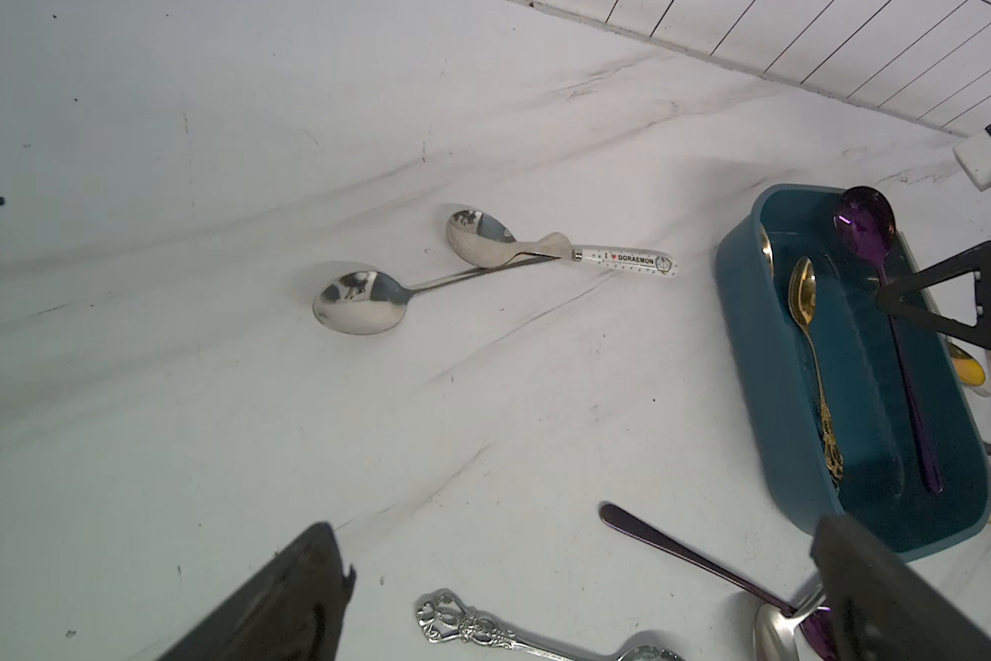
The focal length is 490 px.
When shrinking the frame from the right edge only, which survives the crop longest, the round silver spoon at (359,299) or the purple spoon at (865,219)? The round silver spoon
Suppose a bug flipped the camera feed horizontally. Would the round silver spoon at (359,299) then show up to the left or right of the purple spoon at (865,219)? Right
